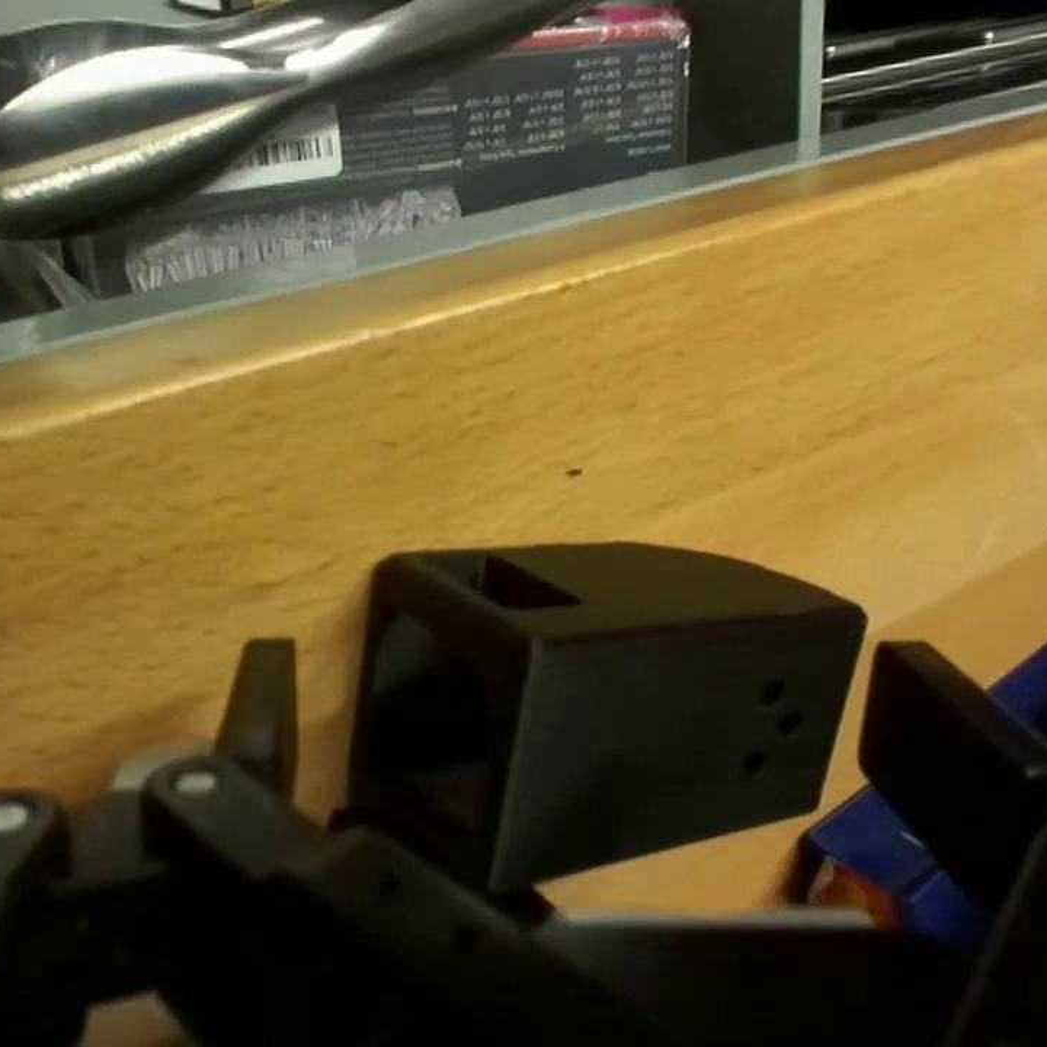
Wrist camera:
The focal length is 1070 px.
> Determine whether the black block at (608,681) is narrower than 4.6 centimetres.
no
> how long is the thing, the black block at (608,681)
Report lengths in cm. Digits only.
8.7
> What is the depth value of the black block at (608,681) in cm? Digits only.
16.8
